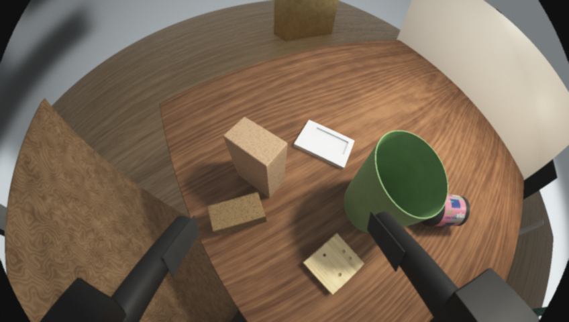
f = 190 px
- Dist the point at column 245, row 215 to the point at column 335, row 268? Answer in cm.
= 14
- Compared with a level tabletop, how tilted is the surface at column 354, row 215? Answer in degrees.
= 85
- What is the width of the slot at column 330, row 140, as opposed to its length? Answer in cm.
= 3
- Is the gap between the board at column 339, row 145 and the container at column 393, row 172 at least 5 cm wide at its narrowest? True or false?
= False
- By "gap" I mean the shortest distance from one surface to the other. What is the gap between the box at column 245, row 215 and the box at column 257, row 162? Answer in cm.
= 1
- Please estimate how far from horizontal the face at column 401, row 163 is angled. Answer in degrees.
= 87
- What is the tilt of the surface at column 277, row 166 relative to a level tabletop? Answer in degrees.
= 90
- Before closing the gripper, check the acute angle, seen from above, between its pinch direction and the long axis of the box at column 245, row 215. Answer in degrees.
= 18
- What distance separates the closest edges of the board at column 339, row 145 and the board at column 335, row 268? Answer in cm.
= 11
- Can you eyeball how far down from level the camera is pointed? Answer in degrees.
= 61
